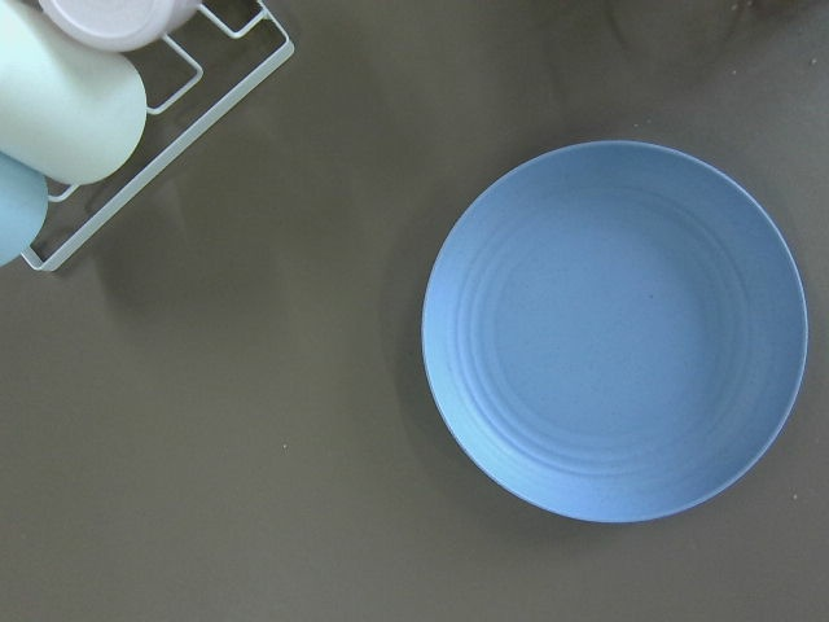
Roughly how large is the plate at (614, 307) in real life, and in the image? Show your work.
True size ≈ 22.9 cm
Edge pixels: (422, 331), (806, 331)
Size in the image = 806 - 422 = 384 px
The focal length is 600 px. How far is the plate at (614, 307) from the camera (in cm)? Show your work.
Distance = focal length · true size / size in the image = 600 · 22.9 / 384 = 35.8 cm
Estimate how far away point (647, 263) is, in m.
0.383
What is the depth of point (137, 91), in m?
0.309
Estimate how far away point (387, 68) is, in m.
0.394
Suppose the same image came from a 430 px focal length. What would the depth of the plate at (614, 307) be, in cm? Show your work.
Distance = focal length · true size / size in the image = 430 · 22.9 / 384 = 25.6 cm
